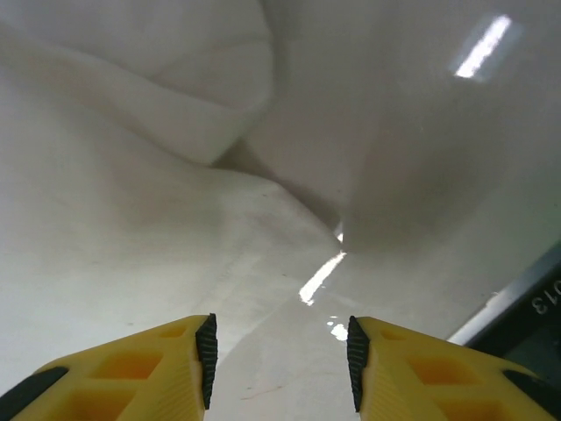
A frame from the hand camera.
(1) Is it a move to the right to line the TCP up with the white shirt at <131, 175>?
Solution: nope
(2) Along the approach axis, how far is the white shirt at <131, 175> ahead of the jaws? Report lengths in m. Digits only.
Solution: 0.03
